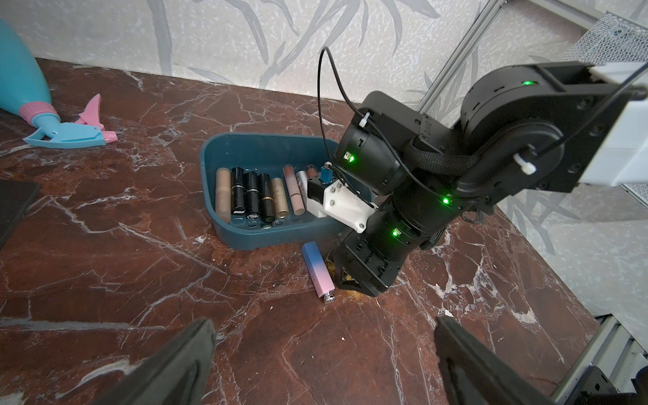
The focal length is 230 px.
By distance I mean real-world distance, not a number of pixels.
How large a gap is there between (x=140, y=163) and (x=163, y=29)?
0.918 ft

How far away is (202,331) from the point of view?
88 mm

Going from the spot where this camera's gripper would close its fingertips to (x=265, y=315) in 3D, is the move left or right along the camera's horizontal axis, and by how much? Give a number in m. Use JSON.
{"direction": "left", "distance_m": 0.068}

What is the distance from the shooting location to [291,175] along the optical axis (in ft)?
1.291

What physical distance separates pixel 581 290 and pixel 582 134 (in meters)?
0.699

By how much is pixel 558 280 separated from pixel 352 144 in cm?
66.9

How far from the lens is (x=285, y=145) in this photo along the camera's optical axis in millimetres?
383

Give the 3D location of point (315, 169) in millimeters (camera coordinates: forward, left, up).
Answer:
(424, 13, 56)

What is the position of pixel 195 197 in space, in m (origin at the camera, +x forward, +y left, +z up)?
(0.329, 0.183, 0.005)

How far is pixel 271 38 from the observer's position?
516mm

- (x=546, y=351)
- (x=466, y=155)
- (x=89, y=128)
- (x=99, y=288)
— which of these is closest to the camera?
(x=466, y=155)

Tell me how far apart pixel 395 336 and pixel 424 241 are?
6.42 inches

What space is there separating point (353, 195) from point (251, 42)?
442mm

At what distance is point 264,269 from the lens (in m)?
0.303

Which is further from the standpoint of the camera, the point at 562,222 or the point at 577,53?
the point at 562,222

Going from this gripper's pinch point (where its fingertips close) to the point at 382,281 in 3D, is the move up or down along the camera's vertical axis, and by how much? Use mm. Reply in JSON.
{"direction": "down", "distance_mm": 27}

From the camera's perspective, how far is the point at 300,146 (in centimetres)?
39.5

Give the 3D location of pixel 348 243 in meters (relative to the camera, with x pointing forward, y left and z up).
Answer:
(0.245, -0.028, -0.043)

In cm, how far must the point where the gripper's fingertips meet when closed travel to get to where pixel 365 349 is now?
23.9

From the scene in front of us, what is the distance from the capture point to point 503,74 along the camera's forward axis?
15.9 cm

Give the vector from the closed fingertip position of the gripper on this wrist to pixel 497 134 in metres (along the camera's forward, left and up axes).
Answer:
(0.046, -0.109, 0.090)

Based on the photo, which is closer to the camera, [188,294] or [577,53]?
[188,294]

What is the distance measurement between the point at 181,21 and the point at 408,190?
52.1cm

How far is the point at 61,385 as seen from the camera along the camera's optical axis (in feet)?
0.618

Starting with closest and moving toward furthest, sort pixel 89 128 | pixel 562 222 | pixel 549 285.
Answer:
pixel 89 128
pixel 549 285
pixel 562 222

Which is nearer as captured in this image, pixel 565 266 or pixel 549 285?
pixel 549 285

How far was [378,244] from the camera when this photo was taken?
24.6cm
